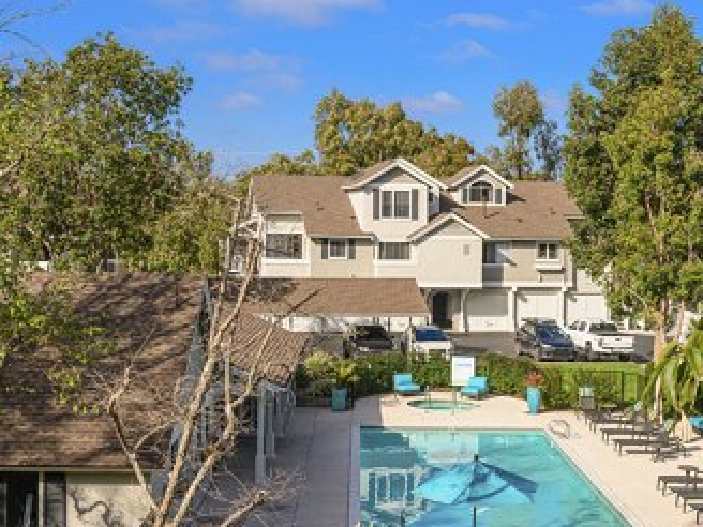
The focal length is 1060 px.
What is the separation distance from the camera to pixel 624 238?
32.6 meters

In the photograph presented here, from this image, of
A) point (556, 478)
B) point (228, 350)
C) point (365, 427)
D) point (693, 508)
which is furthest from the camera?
point (365, 427)

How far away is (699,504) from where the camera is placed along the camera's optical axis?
971 inches

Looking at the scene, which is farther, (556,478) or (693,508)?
(556,478)

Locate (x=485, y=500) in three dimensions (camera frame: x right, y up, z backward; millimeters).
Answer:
(2791, -4928, -21935)

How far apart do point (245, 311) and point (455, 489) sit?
1572 cm

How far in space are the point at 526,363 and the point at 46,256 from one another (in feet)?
59.4

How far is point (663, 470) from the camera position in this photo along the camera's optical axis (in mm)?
28343

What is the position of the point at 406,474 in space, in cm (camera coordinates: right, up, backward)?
(149, -573, -2873)

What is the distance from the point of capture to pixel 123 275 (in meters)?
24.6

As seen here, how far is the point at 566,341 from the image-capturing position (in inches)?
1926

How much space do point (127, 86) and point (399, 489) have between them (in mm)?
17573

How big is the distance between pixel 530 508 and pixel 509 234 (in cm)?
3397

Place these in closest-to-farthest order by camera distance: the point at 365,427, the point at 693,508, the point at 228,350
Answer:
the point at 228,350, the point at 693,508, the point at 365,427

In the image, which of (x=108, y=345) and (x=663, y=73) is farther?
(x=663, y=73)

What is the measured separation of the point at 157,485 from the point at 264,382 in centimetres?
480

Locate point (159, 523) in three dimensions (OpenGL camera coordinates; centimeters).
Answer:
(-226, -308, -1268)

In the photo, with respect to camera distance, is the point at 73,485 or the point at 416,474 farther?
the point at 416,474

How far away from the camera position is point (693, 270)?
98.8ft

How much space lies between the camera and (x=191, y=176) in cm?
3803

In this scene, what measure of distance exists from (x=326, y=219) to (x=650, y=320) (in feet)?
85.7

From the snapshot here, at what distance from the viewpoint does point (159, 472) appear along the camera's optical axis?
18.9 meters

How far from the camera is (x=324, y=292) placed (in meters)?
52.1
